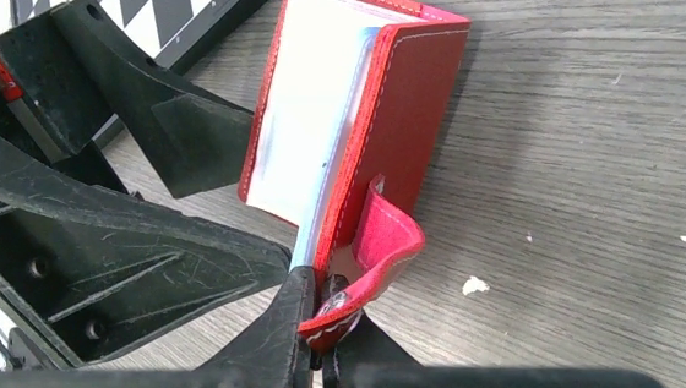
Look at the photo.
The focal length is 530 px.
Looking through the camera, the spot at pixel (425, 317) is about 8.1 inches away.
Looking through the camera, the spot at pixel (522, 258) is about 7.2 inches away.
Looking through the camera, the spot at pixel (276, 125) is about 8.6 inches away.
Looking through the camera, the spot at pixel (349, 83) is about 5.1 inches away.
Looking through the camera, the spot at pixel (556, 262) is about 6.9 inches away.
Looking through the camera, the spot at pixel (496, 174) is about 7.5 inches away.
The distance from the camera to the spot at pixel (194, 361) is 12.2 inches.
